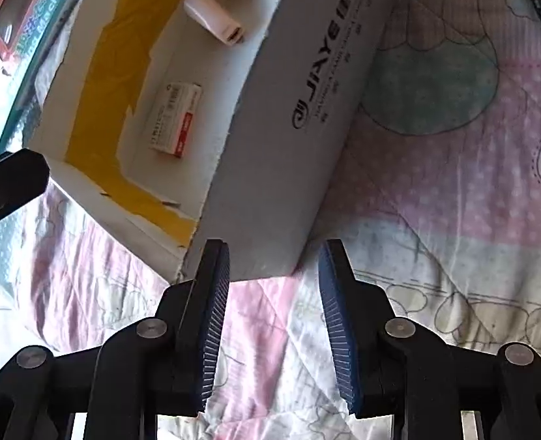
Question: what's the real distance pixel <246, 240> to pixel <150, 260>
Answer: It comes to 5.4 cm.

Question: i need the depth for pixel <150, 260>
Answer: Maybe 21.1 cm.

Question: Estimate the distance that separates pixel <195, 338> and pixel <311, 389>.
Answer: ~22.6 cm

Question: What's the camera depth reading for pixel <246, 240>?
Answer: That's 22.5 cm.

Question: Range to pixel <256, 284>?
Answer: Around 31.4 cm.

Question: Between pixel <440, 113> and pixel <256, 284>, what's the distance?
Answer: 18.6 cm

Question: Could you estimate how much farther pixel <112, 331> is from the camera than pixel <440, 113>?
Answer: Estimated 15.8 cm.

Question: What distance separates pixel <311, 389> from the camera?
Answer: Approximately 28.0 cm.

